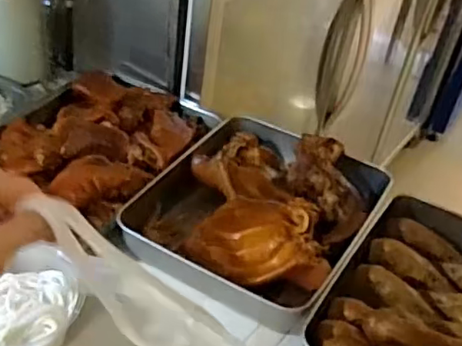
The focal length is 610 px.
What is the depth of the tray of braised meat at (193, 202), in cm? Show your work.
Endpoints: (124, 207), (314, 305)
Real size ≈ 27.2 cm
Apparent size = √((314 − 124)² + (305 − 207)²) = 214 px
Depth = focal length × real size / apparent size = 610 × 27.2 / 214 = 77.5 cm
